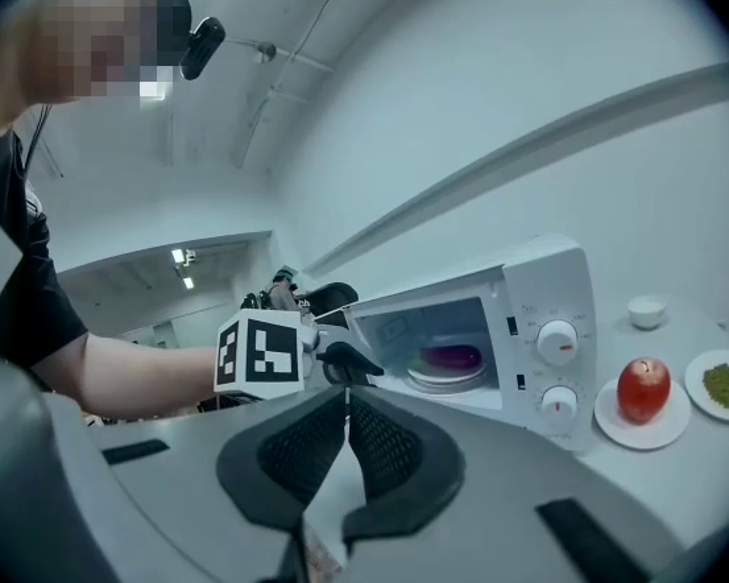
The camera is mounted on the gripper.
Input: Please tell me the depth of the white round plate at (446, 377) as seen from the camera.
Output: It's roughly 36.3 centimeters from the lens.
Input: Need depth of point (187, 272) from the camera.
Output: I'd say 354.9 centimeters.
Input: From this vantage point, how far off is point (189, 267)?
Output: The depth is 357.1 centimeters.
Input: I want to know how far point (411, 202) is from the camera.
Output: Point (411, 202) sits about 134.3 centimeters away.
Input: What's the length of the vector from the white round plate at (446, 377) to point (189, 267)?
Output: Somewhere around 527.8 centimeters.
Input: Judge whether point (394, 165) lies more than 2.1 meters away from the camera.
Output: Nope
